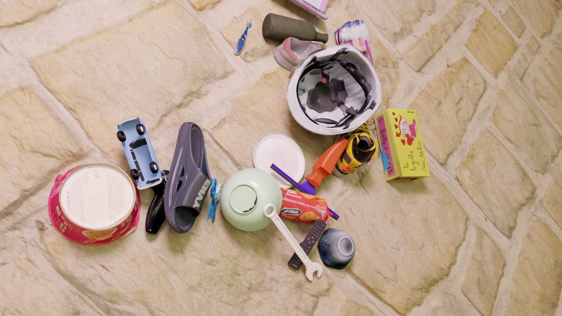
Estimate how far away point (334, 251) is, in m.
1.03
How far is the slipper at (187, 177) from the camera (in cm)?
90.1
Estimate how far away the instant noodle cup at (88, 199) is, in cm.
81.3
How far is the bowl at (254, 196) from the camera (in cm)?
92.4
